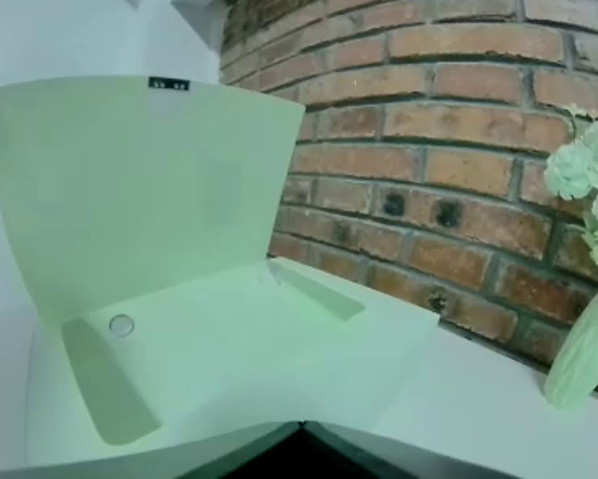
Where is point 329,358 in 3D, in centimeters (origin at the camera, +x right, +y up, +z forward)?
(2.1, -8.0, 15.3)

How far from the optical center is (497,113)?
0.790ft

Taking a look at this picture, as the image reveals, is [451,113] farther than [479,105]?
Yes

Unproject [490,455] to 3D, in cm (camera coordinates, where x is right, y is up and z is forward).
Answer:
(15.6, -15.9, 11.5)

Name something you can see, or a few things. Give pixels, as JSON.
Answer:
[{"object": "open folder", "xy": [218, 329]}]

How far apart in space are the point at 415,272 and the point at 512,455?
0.823 ft

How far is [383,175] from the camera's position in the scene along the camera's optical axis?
0.355 meters

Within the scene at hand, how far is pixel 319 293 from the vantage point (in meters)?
0.305

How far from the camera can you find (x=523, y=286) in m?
0.229

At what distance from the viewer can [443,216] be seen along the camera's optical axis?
0.981 ft

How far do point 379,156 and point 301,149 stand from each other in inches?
6.25

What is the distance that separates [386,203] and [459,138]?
13.1cm

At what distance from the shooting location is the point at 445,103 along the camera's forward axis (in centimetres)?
28.3

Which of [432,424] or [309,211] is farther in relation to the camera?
[309,211]

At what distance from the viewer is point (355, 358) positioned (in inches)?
6.11

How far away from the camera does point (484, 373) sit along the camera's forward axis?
0.674ft

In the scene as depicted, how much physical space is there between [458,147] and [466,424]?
0.306 m

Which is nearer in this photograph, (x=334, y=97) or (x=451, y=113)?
(x=451, y=113)
